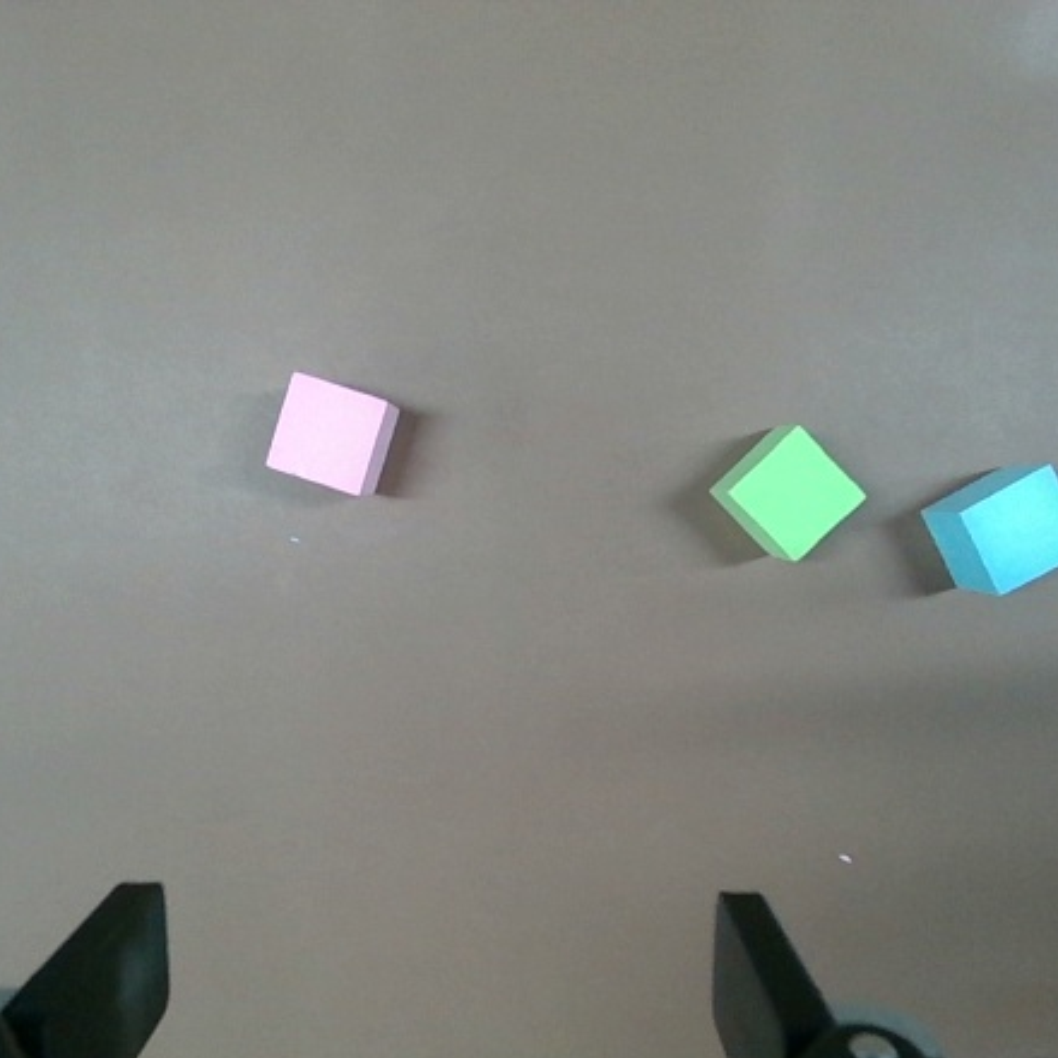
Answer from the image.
Which way, left or right in the image, would the sky blue block at (1008, 527) be shoved if the green cube at (789, 494) were pushed straight into it?
[A] right
[B] left
=> A
After a 180-degree roll of the camera about its lens axis, is the sky blue block at (1008, 527) pictured to the right or left of the green cube at (789, 494)?
[A] left
[B] right
=> A
